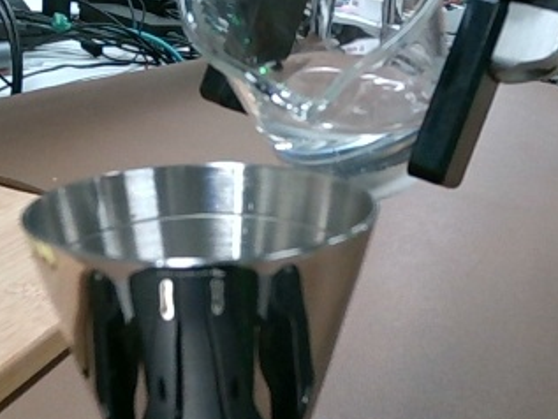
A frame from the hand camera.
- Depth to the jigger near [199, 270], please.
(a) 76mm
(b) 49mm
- (a) 76mm
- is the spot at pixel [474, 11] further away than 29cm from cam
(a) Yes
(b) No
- (b) No
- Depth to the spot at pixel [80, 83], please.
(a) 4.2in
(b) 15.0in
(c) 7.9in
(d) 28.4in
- (d) 28.4in
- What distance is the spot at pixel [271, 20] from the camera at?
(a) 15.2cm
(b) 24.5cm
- (a) 15.2cm
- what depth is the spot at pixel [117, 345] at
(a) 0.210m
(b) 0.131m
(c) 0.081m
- (c) 0.081m
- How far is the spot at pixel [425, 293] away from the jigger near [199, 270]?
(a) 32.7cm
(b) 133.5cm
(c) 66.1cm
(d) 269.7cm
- (a) 32.7cm
